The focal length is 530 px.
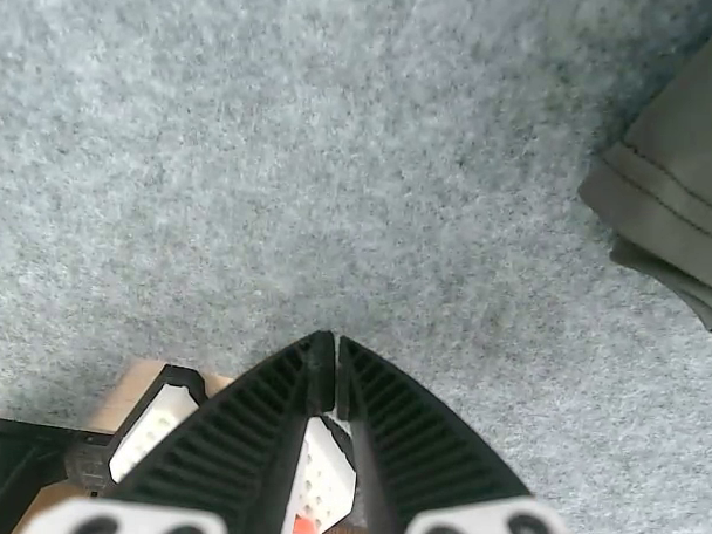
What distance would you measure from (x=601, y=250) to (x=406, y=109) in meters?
0.082

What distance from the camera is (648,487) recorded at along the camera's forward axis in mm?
237

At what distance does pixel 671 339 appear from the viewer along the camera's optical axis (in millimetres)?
195

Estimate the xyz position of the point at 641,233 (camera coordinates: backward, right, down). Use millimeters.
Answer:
(-140, 77, -9)

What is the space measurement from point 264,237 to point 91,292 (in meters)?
0.076

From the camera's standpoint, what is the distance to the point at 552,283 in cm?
18.7

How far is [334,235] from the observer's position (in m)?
0.185

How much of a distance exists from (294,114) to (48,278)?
120 mm

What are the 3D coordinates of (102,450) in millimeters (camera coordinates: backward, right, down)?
(-259, -122, 88)

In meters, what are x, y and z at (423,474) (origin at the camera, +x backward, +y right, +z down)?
(-0.088, 0.011, 0.034)

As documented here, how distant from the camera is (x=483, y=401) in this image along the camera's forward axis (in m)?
0.218

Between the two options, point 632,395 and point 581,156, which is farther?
point 632,395

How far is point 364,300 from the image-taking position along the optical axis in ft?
0.647

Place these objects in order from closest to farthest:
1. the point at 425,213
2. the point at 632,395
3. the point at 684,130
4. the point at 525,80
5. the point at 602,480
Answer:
1. the point at 684,130
2. the point at 525,80
3. the point at 425,213
4. the point at 632,395
5. the point at 602,480

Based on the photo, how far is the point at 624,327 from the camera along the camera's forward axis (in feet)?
0.635

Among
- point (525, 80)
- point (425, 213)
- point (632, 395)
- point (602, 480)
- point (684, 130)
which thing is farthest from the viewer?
point (602, 480)

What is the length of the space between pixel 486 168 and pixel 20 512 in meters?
0.260

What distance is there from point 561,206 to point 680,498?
165 millimetres

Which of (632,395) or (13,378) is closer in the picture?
(632,395)

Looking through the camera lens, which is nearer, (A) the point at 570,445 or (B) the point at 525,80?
(B) the point at 525,80

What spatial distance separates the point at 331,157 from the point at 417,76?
0.120 feet

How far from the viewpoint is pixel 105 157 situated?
0.589ft

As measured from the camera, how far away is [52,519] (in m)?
0.072
